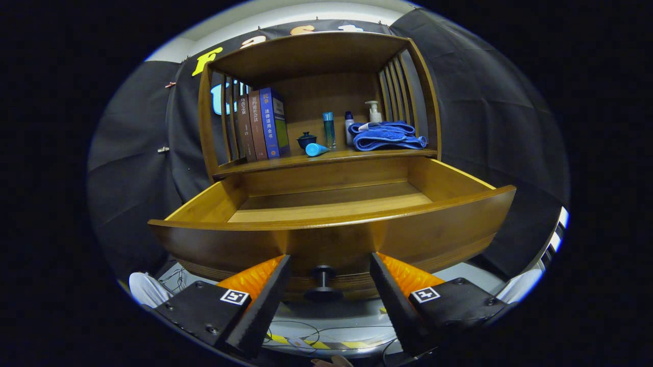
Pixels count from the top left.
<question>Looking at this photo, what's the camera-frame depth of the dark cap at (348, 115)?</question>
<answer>Roughly 51.2 cm from the viewpoint.</answer>
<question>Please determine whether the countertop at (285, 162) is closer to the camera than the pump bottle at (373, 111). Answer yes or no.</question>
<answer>yes</answer>
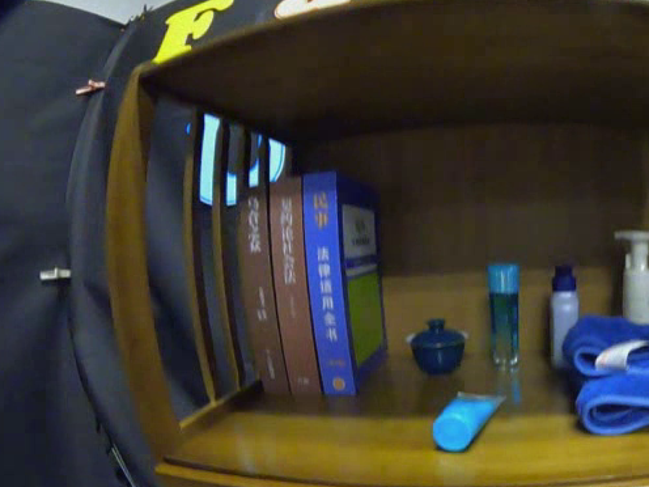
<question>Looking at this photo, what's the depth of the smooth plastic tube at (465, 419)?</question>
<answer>Roughly 27.2 cm from the viewpoint.</answer>
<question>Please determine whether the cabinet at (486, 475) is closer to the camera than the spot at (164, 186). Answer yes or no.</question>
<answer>yes</answer>
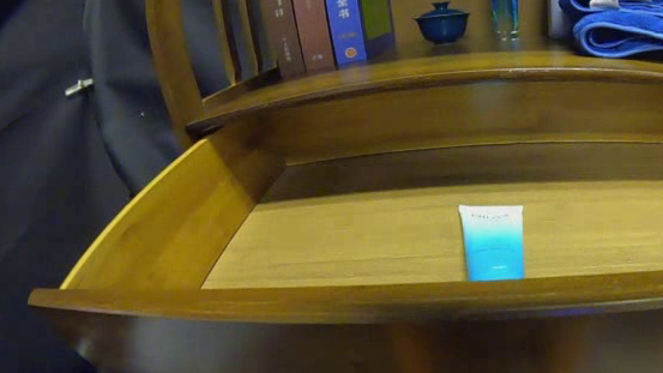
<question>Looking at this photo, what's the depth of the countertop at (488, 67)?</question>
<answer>Roughly 24.8 cm from the viewpoint.</answer>
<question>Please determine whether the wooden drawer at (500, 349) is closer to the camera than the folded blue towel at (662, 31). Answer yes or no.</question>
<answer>yes</answer>
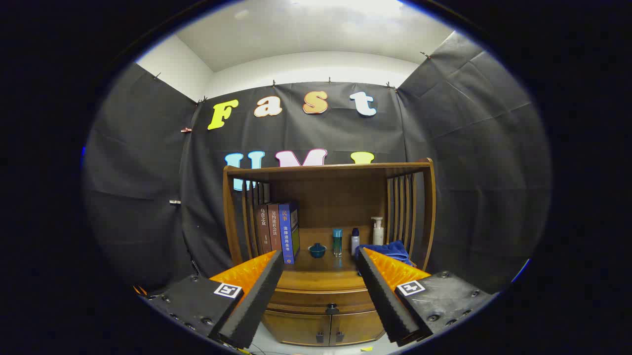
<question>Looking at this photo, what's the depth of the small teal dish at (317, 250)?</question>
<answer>Roughly 58.1 cm from the viewpoint.</answer>
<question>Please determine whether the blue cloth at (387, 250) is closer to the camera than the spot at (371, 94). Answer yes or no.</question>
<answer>yes</answer>
